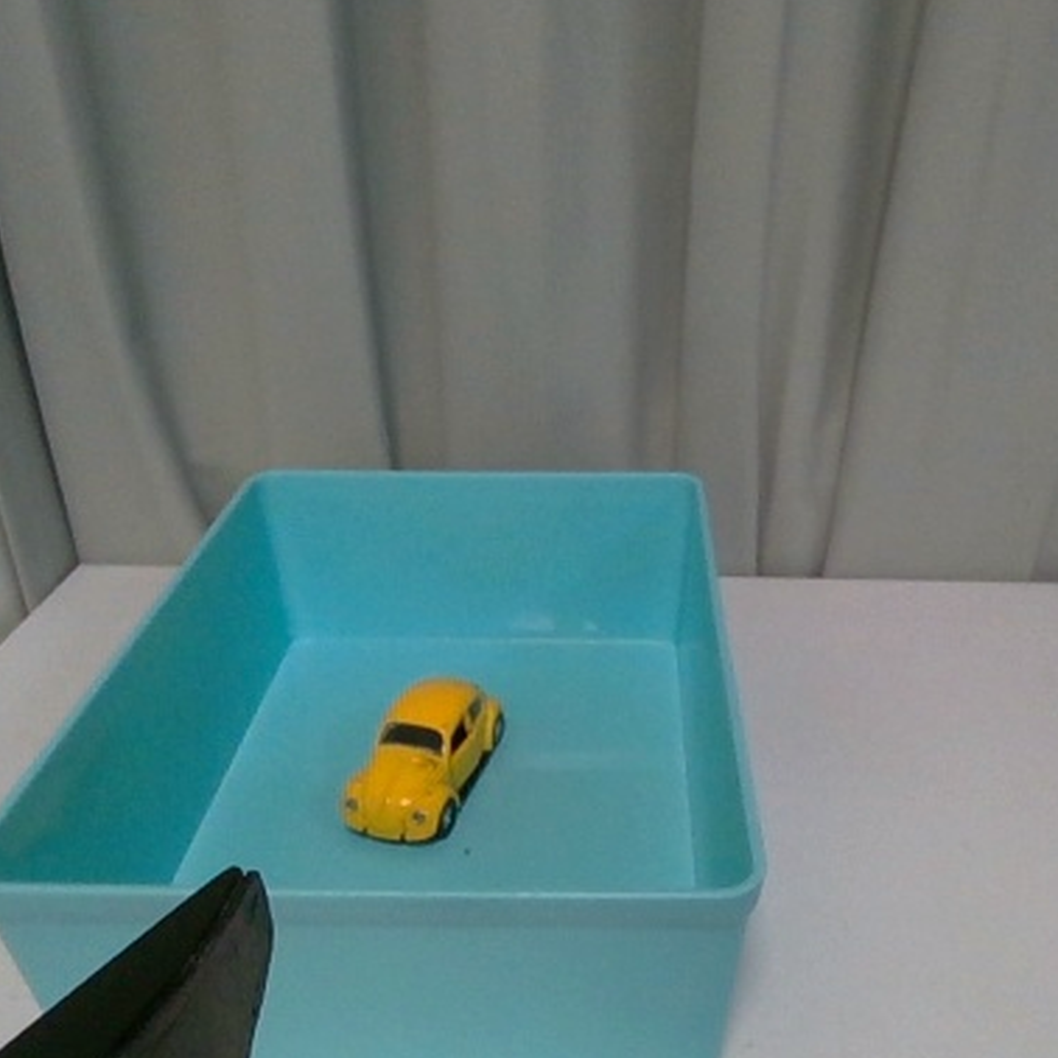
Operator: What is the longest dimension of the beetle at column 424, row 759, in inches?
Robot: 3.1 inches
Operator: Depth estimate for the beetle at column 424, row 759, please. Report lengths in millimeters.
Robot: 467 millimeters
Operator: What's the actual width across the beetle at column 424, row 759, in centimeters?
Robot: 4.2 centimeters
